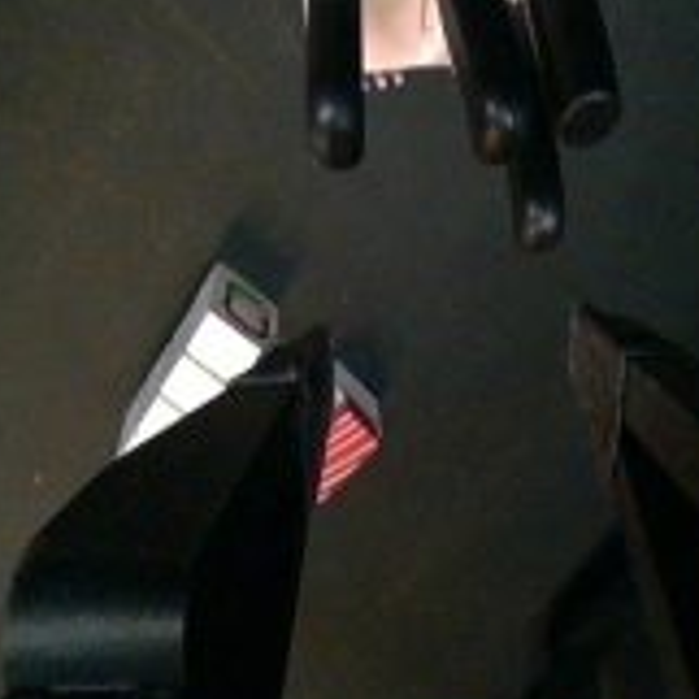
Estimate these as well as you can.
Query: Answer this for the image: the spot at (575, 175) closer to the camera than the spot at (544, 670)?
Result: Yes.
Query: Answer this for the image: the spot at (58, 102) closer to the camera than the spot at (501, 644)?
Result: Yes.
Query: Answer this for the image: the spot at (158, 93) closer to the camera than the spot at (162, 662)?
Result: No.
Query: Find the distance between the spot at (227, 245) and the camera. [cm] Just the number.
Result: 31.5
